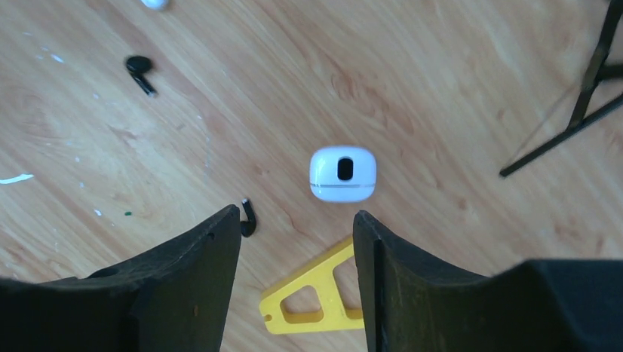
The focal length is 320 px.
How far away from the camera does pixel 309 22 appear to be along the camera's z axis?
25.4 centimetres

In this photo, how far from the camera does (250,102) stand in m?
0.26

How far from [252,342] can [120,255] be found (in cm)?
14.3

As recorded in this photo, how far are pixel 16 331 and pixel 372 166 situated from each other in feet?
0.77

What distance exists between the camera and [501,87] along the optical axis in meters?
0.27

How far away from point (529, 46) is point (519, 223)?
0.504 feet

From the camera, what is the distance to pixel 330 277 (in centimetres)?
27.8

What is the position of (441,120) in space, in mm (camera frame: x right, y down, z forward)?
(110, -47, 274)

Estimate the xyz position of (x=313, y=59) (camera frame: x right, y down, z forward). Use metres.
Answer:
(0.001, -0.093, 0.259)

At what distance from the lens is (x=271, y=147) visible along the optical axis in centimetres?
27.0

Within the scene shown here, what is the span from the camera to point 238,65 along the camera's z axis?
257 millimetres

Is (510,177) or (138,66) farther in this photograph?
(510,177)

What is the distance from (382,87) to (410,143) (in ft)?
0.17

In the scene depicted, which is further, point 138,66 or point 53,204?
point 53,204

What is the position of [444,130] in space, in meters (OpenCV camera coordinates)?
(0.113, -0.039, 0.275)

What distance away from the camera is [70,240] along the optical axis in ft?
0.90

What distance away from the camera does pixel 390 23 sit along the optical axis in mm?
257

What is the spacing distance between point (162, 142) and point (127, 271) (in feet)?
0.69

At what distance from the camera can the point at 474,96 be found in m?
0.27

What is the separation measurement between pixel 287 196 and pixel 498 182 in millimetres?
186
